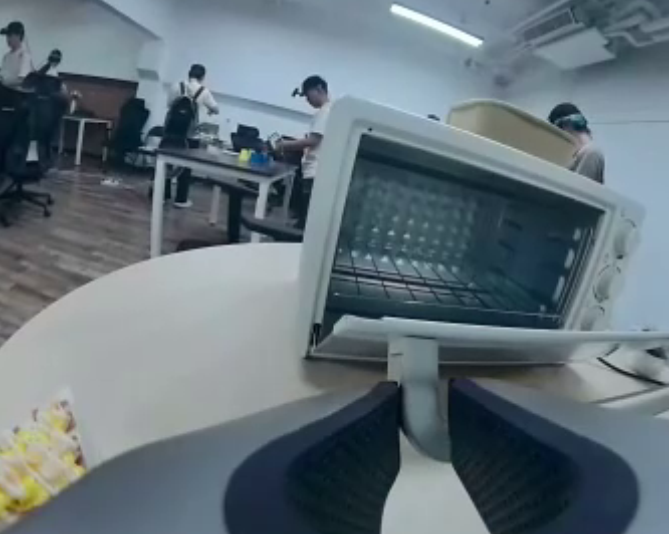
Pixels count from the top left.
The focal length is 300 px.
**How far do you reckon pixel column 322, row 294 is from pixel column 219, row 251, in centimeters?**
About 37.9 cm.

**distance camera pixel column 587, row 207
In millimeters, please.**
About 278 mm.

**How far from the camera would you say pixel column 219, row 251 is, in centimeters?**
About 59.8 cm.

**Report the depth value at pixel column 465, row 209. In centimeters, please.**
About 51.0 cm.

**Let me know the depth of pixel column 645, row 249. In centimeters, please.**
About 163.4 cm.

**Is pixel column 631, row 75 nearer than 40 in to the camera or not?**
No.

